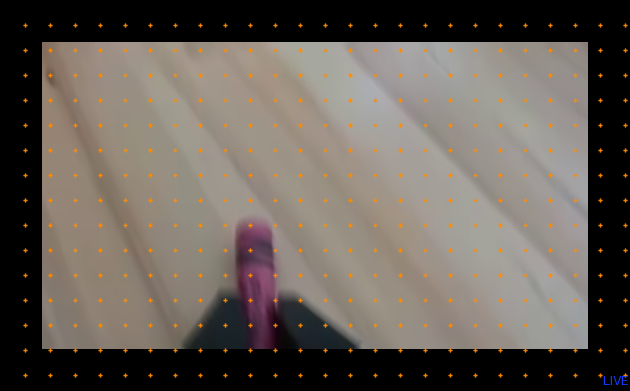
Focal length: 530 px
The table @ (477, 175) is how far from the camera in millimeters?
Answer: Roughly 157 millimeters.
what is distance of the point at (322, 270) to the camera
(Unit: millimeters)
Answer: Roughly 125 millimeters.
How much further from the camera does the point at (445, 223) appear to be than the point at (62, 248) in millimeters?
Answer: Roughly 34 millimeters.
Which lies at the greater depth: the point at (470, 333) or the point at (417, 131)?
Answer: The point at (417, 131).
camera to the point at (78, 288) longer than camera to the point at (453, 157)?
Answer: No.
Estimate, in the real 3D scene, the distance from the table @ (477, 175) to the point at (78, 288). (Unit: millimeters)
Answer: Roughly 111 millimeters.
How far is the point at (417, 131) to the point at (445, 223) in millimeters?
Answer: Roughly 32 millimeters.
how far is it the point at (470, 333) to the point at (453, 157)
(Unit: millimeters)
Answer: Roughly 53 millimeters.
